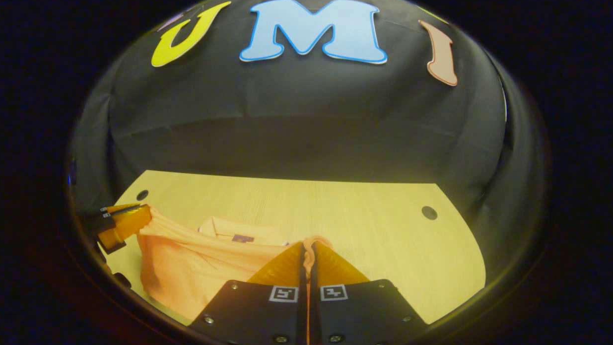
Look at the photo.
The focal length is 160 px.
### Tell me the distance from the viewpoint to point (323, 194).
379 millimeters

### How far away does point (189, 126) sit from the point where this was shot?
347 millimeters

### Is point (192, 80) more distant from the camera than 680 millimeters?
nope

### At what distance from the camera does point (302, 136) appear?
375 millimeters

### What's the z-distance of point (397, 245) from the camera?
251 millimeters

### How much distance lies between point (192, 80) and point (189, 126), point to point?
156 millimeters

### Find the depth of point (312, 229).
289 millimeters

